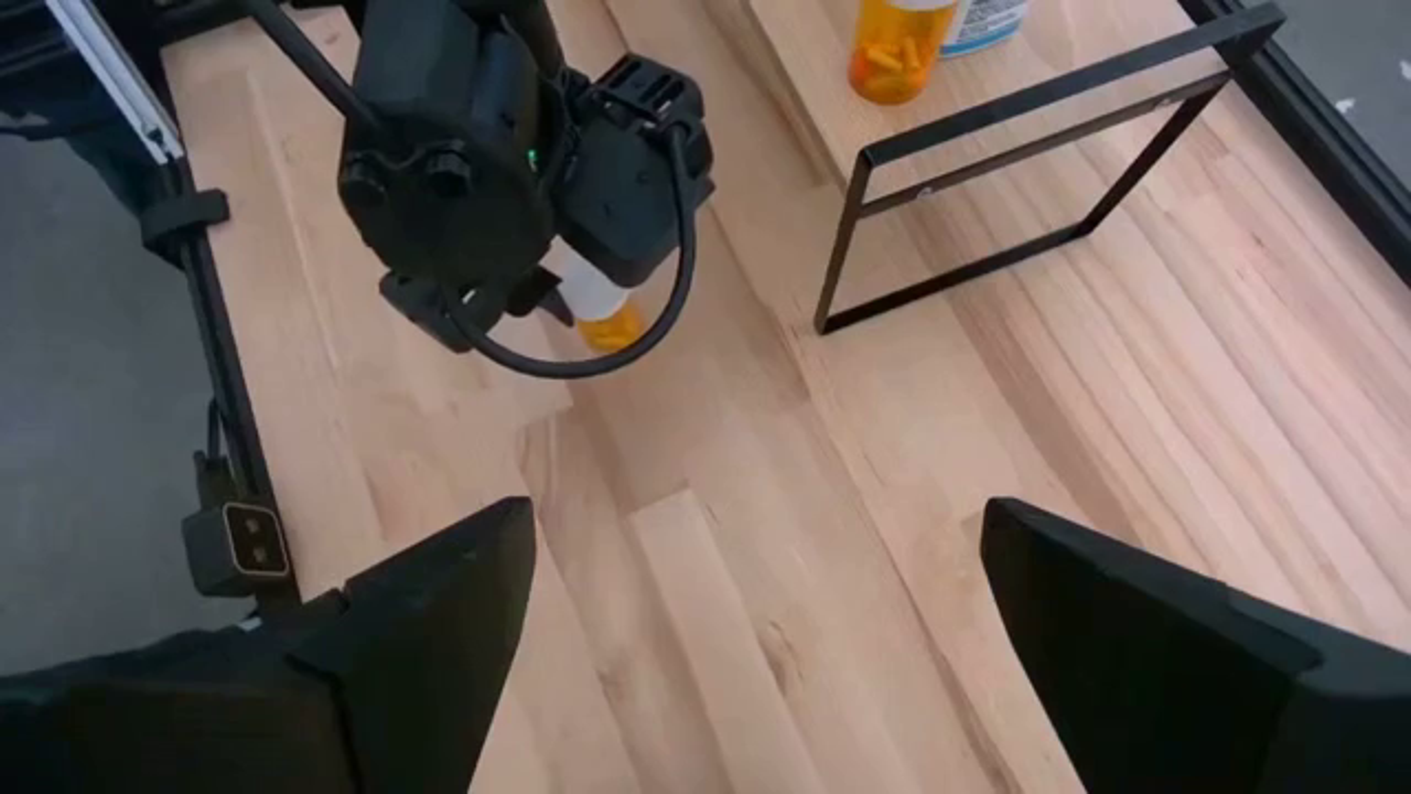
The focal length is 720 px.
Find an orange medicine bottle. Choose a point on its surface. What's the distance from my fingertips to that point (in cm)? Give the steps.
Where the fingertips would meet: pixel (770, 524), depth ~ 10.9 cm
Orange medicine bottle: pixel (898, 47), depth ~ 31.5 cm
Forward = object depth - fingertip depth = 31.5 - 10.9 = 20.6 cm
Right of the fingertips ~ 7.7 cm
Down from the fingertips ~ -17.5 cm
Distance = sqrt(forward**2 + right**2 + down**2) = sqrt(20.6**2 + 7.7**2 + (-17.5)**2) = 28.1 cm
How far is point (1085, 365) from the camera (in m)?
0.457
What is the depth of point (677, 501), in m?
0.440
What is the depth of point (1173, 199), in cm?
48.9
